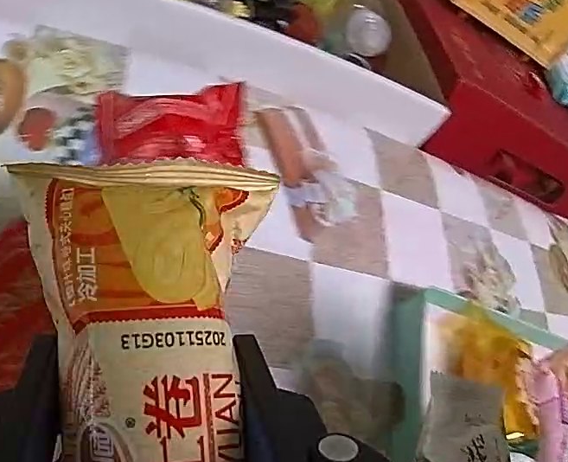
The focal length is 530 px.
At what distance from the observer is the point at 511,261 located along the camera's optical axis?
0.422 meters

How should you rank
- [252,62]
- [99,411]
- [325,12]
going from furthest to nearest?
1. [325,12]
2. [252,62]
3. [99,411]

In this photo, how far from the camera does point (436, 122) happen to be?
0.432 meters

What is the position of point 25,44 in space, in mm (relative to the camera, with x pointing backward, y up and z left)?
(-264, 108, 143)

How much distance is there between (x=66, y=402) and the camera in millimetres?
90

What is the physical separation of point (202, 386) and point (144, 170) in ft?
0.164

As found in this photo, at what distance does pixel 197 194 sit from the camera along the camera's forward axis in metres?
0.113

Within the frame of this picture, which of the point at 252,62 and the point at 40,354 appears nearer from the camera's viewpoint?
the point at 40,354

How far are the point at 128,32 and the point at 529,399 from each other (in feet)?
1.099

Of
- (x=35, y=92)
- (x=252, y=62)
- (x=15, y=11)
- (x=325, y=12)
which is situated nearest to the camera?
(x=35, y=92)

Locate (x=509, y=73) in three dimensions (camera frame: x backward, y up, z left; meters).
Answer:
(-0.584, 0.180, -0.282)

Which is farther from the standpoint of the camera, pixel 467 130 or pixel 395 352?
pixel 467 130

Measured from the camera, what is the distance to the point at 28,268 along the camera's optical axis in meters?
0.208

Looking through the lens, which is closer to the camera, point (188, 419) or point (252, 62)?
point (188, 419)

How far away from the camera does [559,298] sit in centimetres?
44.0

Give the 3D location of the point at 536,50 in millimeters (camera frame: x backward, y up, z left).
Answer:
(-631, 228, -353)

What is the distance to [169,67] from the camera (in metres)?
0.321

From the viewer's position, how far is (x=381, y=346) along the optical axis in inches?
12.03

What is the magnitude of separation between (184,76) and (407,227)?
0.181 metres

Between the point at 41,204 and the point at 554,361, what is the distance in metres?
0.383

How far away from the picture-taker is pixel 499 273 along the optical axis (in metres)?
0.405

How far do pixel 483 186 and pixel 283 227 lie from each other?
237mm

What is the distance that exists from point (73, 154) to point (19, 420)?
203 mm
